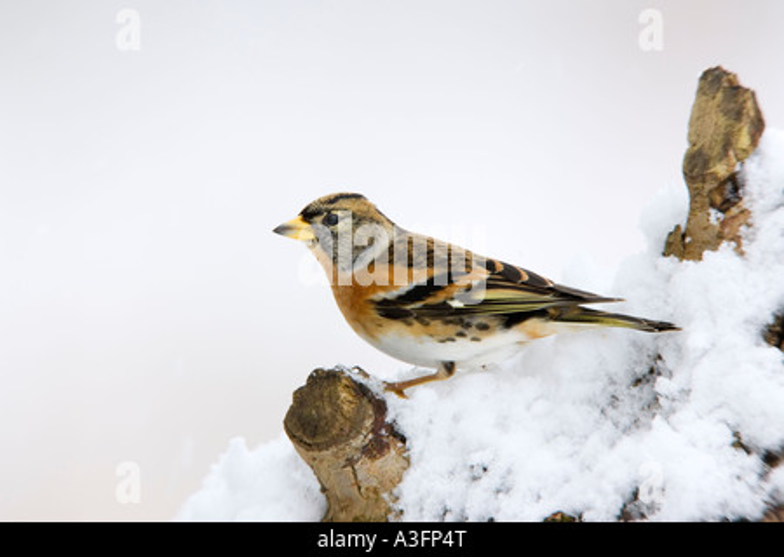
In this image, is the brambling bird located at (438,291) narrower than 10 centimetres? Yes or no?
Yes
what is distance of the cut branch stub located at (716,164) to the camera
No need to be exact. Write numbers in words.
Thirty-seven centimetres
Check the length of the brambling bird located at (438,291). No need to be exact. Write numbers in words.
Fifteen centimetres
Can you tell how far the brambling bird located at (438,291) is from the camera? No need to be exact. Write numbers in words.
Thirty-nine centimetres
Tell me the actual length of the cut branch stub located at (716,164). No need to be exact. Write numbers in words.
Six centimetres
